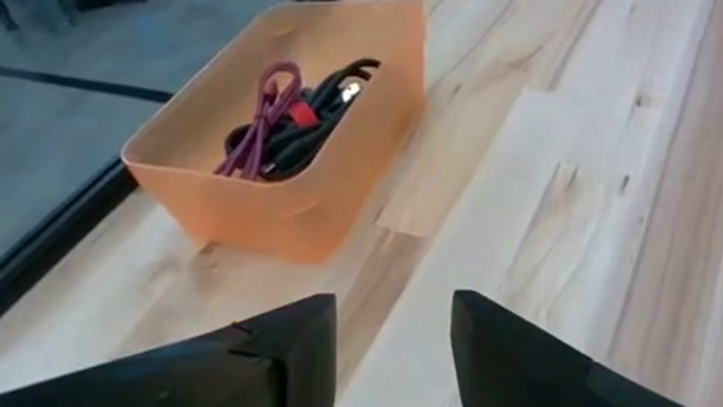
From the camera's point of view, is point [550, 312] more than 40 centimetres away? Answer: No.
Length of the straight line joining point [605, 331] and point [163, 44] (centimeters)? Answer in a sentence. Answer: The estimated distance from point [163, 44] to point [605, 331] is 294 centimetres.
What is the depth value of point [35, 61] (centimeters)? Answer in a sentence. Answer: Point [35, 61] sits 306 centimetres from the camera.
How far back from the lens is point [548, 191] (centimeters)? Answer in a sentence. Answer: Point [548, 191] lies at roughly 32 centimetres from the camera.
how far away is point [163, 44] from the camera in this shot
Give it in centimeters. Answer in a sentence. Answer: Relative to the camera, point [163, 44] sits at a depth of 283 centimetres.
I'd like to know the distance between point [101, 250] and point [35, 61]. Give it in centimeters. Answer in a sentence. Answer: The segment joining point [101, 250] and point [35, 61] has a length of 326 centimetres.
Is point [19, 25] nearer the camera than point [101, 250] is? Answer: No.
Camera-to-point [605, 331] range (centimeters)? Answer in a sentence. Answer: From the viewpoint of this photo, point [605, 331] is 25 centimetres away.
